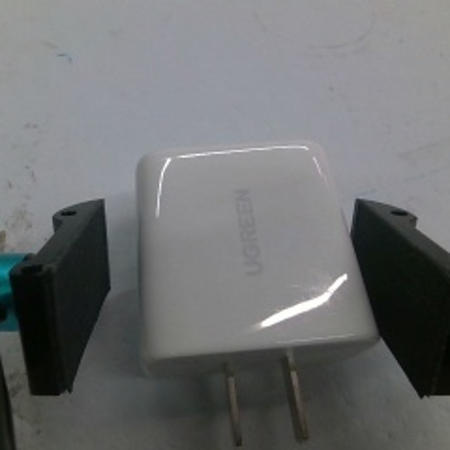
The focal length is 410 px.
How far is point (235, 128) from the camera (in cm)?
13.9
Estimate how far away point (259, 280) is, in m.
0.082
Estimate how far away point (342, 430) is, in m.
0.095
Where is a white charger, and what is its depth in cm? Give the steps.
Location: (255, 302)
Endpoints: (141, 300), (362, 287)
Size in pixels = sqrt((362 - 141)^2 + (300 - 287)^2) = 221 px
Actual size ≈ 4.2 cm
Distance from the camera = focal length * actual size / size in pixels = 410 * 4.2 / 221 = 7.8 cm
